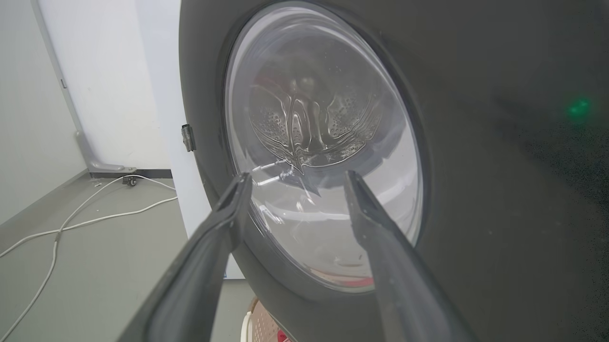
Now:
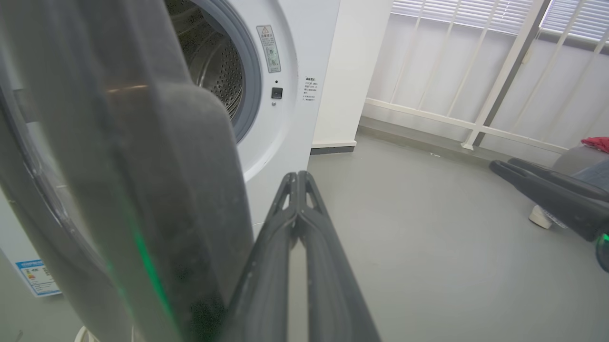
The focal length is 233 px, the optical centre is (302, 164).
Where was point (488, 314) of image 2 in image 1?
out of view
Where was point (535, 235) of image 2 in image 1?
out of view
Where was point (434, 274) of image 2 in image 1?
out of view
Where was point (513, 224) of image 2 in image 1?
out of view
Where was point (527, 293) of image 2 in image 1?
out of view
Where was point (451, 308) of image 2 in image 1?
out of view
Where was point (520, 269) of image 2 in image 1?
out of view
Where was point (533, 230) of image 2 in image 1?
out of view
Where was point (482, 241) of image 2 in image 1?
out of view
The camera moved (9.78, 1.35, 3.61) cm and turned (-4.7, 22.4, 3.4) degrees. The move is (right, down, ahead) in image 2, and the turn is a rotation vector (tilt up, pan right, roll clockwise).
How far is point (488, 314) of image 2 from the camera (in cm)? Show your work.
Same point in image 1: out of view, so can't triangulate
Depth by eye ≈ 62.6 cm
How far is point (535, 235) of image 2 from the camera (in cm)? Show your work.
Same point in image 1: out of view, so can't triangulate
Depth by eye ≈ 97.9 cm
